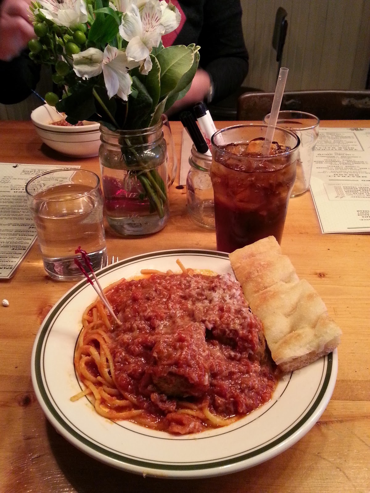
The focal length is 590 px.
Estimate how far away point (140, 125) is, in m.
0.64
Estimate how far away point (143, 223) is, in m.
0.72
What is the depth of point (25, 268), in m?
0.67
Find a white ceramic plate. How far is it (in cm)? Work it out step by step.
Pixel: (155, 445)
Edges: (34, 356), (305, 432)
Size in pixels = √((305 − 34)² + (432 − 356)²) = 281 px
Real size ≈ 22.0 cm
Distance from the camera = focal length × real size / size in pixels = 590 × 22.0 / 281 = 46.2 cm
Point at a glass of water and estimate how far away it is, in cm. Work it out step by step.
Pixel: (68, 219)
Edges: (61, 169), (75, 279)
Size in pixels = √((75 − 61)² + (279 − 169)²) = 111 px
Real size ≈ 12.2 cm
Distance from the camera = focal length × real size / size in pixels = 590 × 12.2 / 111 = 64.8 cm
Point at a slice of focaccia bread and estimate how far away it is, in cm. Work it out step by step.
Pixel: (285, 305)
Edges: (248, 245), (316, 359)
Size in pixels = √((316 − 248)² + (359 − 245)²) = 133 px
Real size ≈ 11.9 cm
Distance from the camera = focal length × real size / size in pixels = 590 × 11.9 / 133 = 52.8 cm
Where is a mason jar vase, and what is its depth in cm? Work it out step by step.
Pixel: (134, 179)
Edges: (132, 130), (138, 234)
Size in pixels = √((138 − 132)² + (234 − 130)²) = 104 px
Real size ≈ 12.1 cm
Distance from the camera = focal length × real size / size in pixels = 590 × 12.1 / 104 = 68.6 cm
